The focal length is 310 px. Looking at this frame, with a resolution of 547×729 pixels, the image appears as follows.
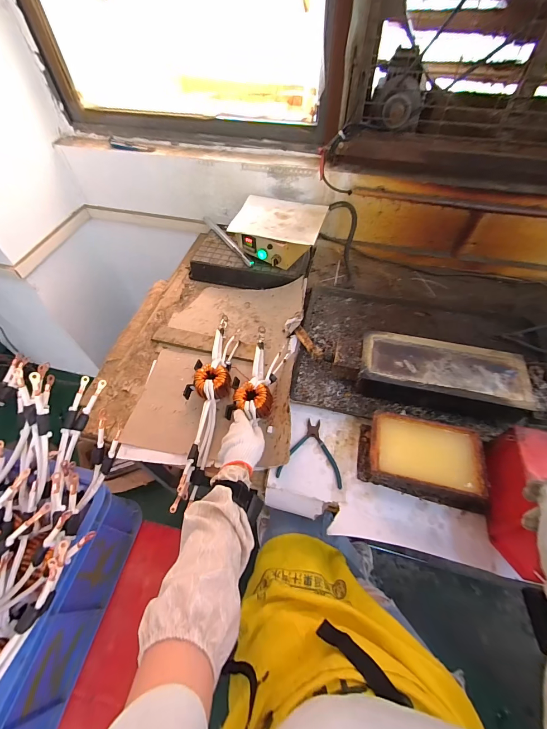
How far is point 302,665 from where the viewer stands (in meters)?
0.44

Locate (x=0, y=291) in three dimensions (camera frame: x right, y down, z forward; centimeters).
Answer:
(-103.8, -27.9, 118.2)

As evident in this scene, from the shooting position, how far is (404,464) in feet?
1.95

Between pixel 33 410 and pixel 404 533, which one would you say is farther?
pixel 404 533

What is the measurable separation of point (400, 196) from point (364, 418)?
679 mm

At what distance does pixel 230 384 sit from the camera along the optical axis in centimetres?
75.3

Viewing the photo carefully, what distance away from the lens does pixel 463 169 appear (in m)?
0.85

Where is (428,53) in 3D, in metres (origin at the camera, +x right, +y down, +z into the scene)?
(0.502, -1.009, 1.007)

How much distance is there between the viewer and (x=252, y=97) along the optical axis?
0.90 meters

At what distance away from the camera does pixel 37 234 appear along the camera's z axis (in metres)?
1.08

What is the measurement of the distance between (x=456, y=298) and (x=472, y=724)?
0.87 meters

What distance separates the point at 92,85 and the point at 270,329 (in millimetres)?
975

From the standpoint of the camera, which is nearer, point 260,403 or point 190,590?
point 190,590

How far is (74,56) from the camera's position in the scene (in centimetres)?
93.3

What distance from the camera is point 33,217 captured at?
42.06 inches

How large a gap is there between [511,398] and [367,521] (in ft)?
1.25

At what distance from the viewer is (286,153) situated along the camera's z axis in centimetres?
95.7

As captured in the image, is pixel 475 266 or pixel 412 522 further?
pixel 475 266

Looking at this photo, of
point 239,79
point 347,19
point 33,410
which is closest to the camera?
point 33,410

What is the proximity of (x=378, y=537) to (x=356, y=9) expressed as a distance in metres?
1.05

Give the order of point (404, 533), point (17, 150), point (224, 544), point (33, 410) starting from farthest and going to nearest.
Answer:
point (17, 150) > point (404, 533) > point (33, 410) > point (224, 544)

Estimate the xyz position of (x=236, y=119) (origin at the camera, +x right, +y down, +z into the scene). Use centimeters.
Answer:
(-11.0, -73.8, 93.6)

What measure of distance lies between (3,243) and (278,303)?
899 mm
